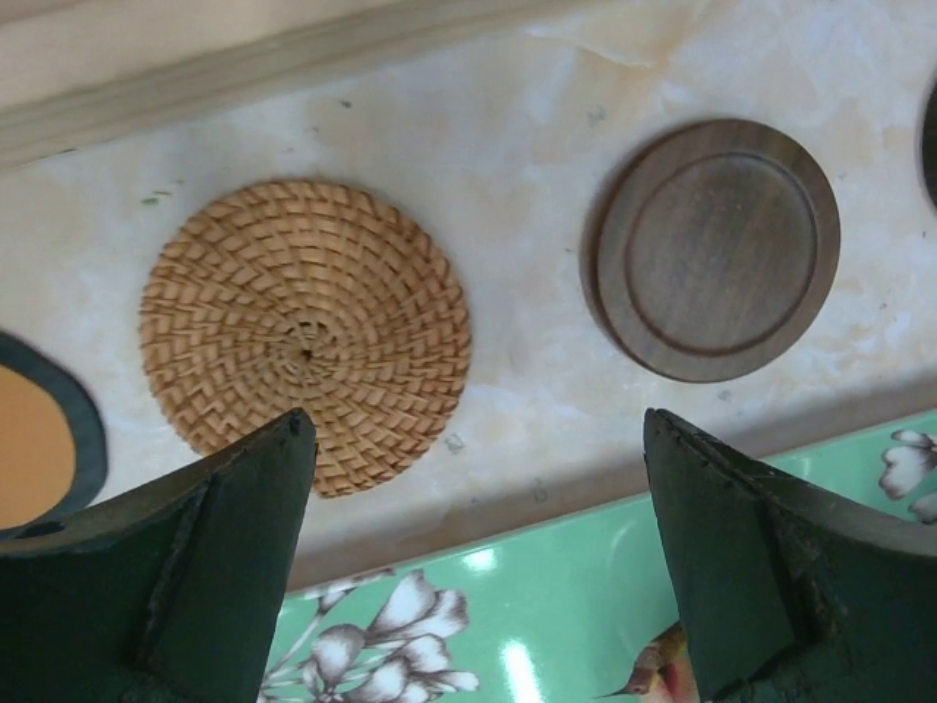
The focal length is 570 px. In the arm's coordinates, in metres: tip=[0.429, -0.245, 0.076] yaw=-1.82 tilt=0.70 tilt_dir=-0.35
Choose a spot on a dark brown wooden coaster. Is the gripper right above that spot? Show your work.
Dark brown wooden coaster: pixel (718, 252)
Where the gripper would land: (468, 382)
Gap right in the picture ≈ 0.086 m
Gap up in the picture ≈ 0.044 m
Picture right, in the arm's axes = (cos(yaw), sin(yaw)) = (cos(-1.82), sin(-1.82)) = (-0.247, -0.969)
Picture up, in the arm's axes = (-sin(yaw), cos(yaw)) = (0.969, -0.247)
Move = gap right · picture right + gap up · picture up = 0.086 · (-0.247, -0.969) + 0.044 · (0.969, -0.247) = (0.021, -0.094) m
Goal = tip + move = (0.429, -0.245) + (0.021, -0.094) = (0.450, -0.339) m
Length of the move = √(0.021² + (-0.094)²) = 0.096 m
Lined up (within 0.02 m)? 0.096 ≥ 0.02, so no
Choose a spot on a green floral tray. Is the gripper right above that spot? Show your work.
Green floral tray: pixel (542, 614)
Where the gripper would land: (468, 382)
Gap right in the picture ≈ 0.029 m
Gap up in the picture ≈ -0.097 m
Picture right, in the arm's axes = (cos(yaw), sin(yaw)) = (cos(-1.82), sin(-1.82)) = (-0.247, -0.969)
Picture up, in the arm's axes = (-sin(yaw), cos(yaw)) = (0.969, -0.247)
Move = gap right · picture right + gap up · picture up = 0.029 · (-0.247, -0.969) + (-0.097) · (0.969, -0.247) = (-0.101, -0.004) m
Goal = tip + move = (0.429, -0.245) + (-0.101, -0.004) = (0.328, -0.249) m
Length of the move = √((-0.101)² + (-0.004)²) = 0.101 m
Lined up (within 0.02 m)? 0.101 ≥ 0.02, so no
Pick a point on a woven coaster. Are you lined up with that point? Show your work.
Woven coaster: pixel (297, 293)
Where the gripper would land: (468, 382)
Gap right in the picture ≈ -0.055 m
Gap up in the picture ≈ 0.031 m
Picture right, in the arm's axes = (cos(yaw), sin(yaw)) = (cos(-1.82), sin(-1.82)) = (-0.247, -0.969)
Picture up, in the arm's axes = (-sin(yaw), cos(yaw)) = (0.969, -0.247)
Move = gap right · picture right + gap up · picture up = -0.055 · (-0.247, -0.969) + 0.031 · (0.969, -0.247) = (0.044, 0.046) m
Goal = tip + move = (0.429, -0.245) + (0.044, 0.046) = (0.473, -0.199) m
Length of the move = √(0.044² + 0.046²) = 0.064 m
Lined up (within 0.02 m)? 0.064 ≥ 0.02, so no
